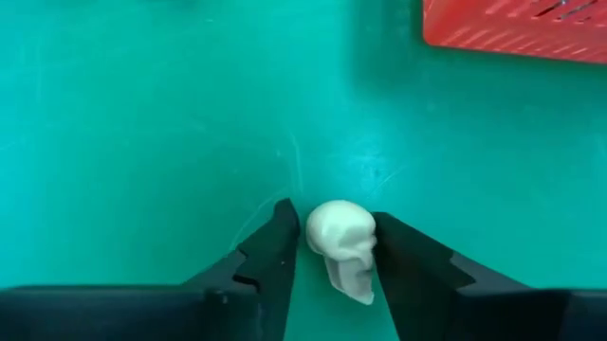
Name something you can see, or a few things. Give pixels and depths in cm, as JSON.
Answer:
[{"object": "cream skull", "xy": [340, 242], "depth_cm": 9.0}]

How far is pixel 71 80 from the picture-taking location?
9.5 centimetres

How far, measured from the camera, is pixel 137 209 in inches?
3.75

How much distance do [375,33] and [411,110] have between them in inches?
1.17

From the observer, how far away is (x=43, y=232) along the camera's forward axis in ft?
0.30

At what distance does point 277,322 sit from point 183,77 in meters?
0.08

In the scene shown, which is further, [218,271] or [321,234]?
[321,234]

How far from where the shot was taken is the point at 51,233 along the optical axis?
92mm

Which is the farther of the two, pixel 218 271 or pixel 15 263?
pixel 15 263

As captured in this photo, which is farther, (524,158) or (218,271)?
(524,158)

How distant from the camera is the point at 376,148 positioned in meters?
0.10

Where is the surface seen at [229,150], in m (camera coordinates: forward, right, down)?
(0.099, -0.025, -0.007)

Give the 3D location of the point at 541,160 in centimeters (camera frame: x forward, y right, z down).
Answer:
(11.1, 8.5, -0.4)

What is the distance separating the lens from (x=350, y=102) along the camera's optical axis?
10.4cm

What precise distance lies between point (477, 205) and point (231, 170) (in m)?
0.09

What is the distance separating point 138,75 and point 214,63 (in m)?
0.02

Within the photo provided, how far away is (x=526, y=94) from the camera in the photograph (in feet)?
0.37

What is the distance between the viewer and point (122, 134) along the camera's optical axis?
0.10m
